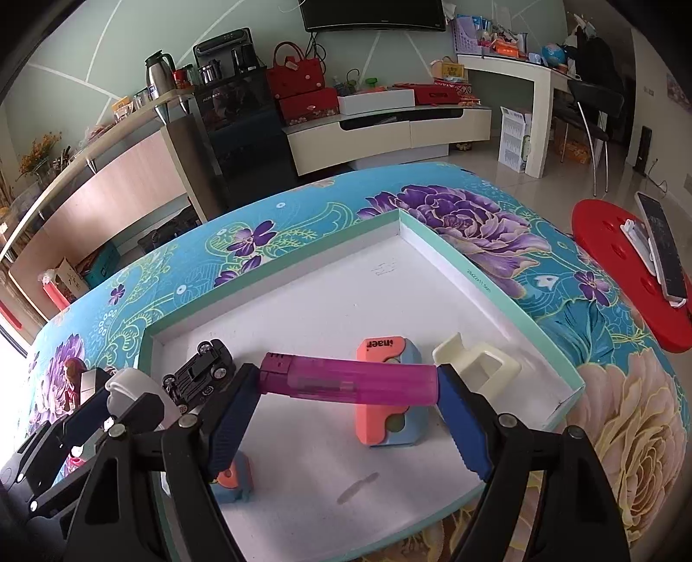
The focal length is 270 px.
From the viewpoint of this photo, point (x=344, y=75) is 45.0in away.
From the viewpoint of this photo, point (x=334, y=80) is 45.3in away.
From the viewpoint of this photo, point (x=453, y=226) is 10.5in away.
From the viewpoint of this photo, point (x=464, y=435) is 3.0in away.
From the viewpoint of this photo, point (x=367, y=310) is 8.5in away.
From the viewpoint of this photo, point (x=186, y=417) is 2.8in away.
